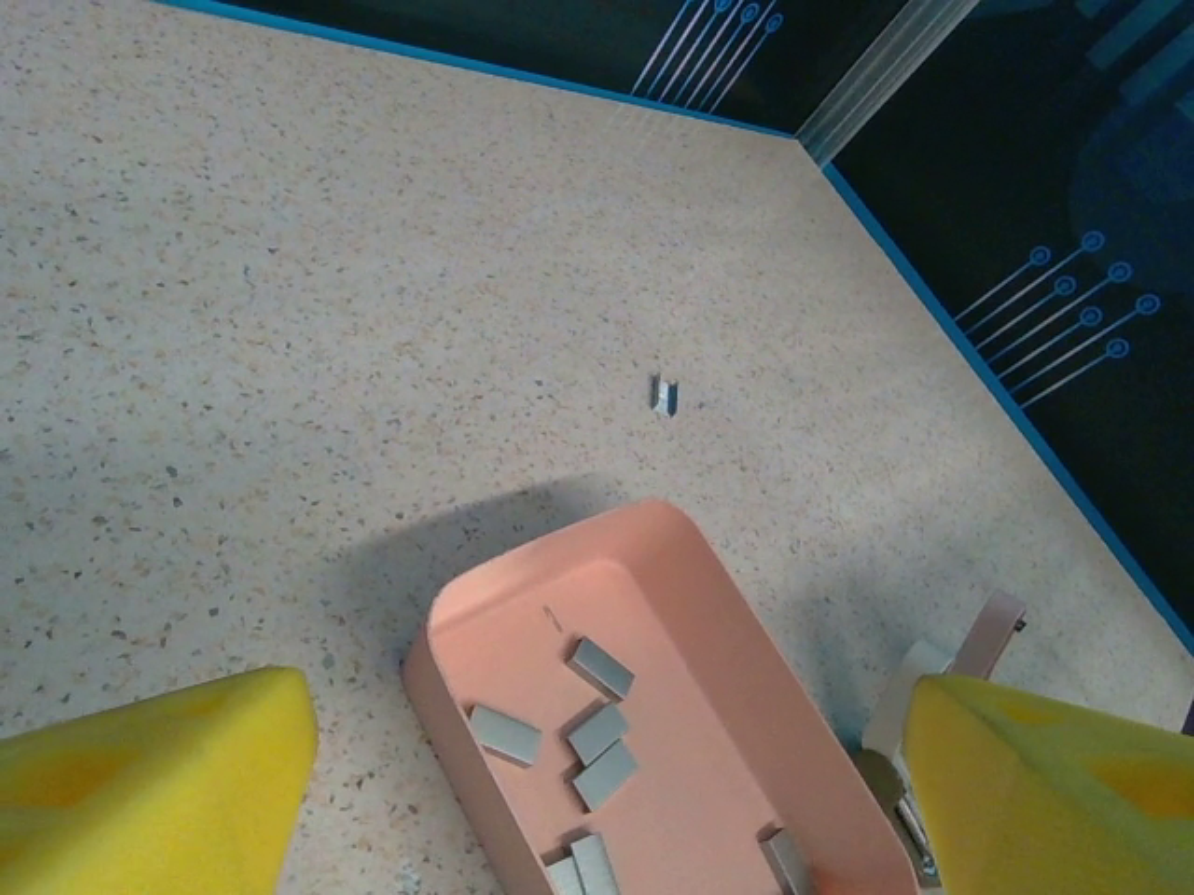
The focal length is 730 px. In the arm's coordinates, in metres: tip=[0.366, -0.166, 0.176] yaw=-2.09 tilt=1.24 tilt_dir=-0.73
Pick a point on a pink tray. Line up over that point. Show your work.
Pink tray: at (739, 756)
Going straight down, the gripper lands at: (300, 891)
Error right in the picture ~ 0.163 m
Error up in the picture ~ 0.064 m
Picture right, in the arm's axes = (cos(yaw), sin(yaw)) = (cos(-2.09), sin(-2.09)) = (-0.496, -0.868)
Picture up, in the arm's axes = (-sin(yaw), cos(yaw)) = (0.868, -0.496)
Move = error right * picture right + error up * picture up = 0.163 * (-0.496, -0.868) + 0.064 * (0.868, -0.496) = (-0.025, -0.173) m
Goal = tip + move = (0.366, -0.166) + (-0.025, -0.173) = (0.341, -0.339) m
Length of the move = sqrt((-0.025)**2 + (-0.173)**2) = 0.175 m
Lined up to begin with (within 0.02 m)? 0.175 >= 0.02, so no
